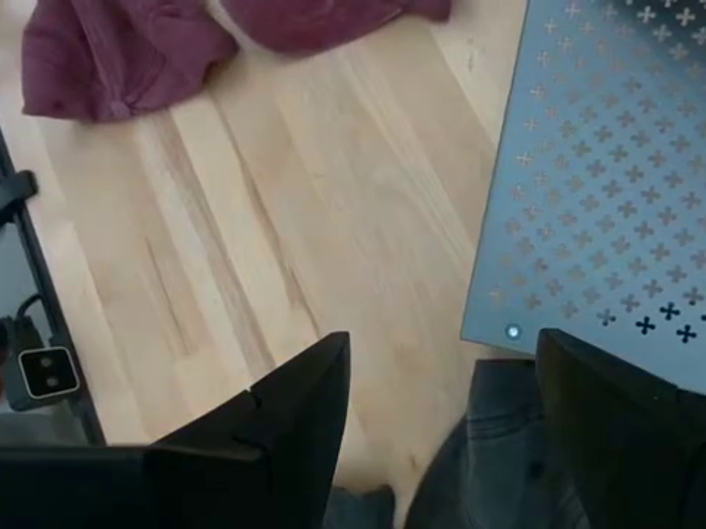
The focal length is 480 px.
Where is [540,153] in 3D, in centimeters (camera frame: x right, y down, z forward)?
(8.7, -5.1, 21.3)

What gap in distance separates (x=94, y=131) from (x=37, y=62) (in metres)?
0.07

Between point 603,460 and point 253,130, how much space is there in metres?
0.41

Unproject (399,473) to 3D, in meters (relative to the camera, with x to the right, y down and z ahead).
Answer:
(0.036, 0.161, 0.362)

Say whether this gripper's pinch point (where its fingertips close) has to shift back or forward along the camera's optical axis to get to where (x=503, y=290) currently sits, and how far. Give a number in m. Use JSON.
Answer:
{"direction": "forward", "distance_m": 0.107}

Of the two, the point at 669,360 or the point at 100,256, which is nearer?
the point at 669,360

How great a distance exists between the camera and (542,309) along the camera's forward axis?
0.21 meters

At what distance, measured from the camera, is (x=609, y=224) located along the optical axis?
20.0cm

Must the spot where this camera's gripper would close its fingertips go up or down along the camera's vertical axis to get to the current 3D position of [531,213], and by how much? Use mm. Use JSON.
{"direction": "up", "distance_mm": 43}

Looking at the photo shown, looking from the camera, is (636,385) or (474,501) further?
(474,501)

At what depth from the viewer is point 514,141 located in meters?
0.22

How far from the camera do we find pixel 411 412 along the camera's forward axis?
362 mm

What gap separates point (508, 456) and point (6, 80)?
2.004ft

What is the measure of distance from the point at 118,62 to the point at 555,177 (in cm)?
41.0

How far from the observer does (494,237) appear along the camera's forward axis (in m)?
0.22

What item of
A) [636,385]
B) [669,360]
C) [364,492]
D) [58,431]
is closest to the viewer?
[636,385]

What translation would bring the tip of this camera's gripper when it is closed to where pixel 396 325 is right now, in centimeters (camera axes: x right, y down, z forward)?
(1.4, 2.8, 26.4)

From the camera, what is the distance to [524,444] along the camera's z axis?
28.2 cm

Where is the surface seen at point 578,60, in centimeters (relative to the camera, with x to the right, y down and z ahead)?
(10.4, -9.4, 21.1)

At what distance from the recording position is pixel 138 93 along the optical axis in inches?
18.18

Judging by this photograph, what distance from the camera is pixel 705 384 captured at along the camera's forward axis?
181 millimetres

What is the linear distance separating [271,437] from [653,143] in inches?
8.26

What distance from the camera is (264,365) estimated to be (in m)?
0.41

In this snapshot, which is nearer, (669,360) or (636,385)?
(636,385)

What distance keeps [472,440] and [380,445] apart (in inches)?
3.92

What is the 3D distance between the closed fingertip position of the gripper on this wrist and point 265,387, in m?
0.05

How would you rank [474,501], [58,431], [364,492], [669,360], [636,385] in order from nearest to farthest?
[636,385]
[669,360]
[474,501]
[364,492]
[58,431]
